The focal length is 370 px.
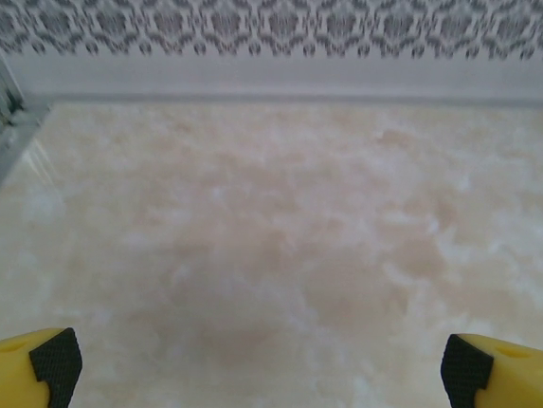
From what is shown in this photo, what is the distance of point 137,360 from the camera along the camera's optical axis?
0.735 feet

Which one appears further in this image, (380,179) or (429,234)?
(380,179)

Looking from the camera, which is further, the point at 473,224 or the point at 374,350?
the point at 473,224

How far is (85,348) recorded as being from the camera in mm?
227

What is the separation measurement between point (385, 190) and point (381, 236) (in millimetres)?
53

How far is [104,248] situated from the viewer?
0.280 m

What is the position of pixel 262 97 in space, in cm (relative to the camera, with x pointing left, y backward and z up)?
(1.0, -42.6, 12.0)

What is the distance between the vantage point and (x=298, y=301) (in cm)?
25.5

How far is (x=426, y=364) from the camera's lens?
228mm

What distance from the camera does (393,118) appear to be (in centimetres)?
40.2

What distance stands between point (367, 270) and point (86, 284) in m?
0.202

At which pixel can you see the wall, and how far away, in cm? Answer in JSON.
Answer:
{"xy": [264, 22], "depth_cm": 39.0}

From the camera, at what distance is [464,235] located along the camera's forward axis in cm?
29.8

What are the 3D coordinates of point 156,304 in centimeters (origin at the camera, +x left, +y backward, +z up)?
(7.8, -25.0, -6.8)

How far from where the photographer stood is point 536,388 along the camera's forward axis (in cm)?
6.6

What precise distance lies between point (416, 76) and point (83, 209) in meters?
0.379

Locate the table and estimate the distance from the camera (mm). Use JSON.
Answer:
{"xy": [264, 250], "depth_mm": 283}

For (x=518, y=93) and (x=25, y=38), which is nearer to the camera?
(x=25, y=38)

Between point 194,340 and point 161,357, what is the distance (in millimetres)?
22
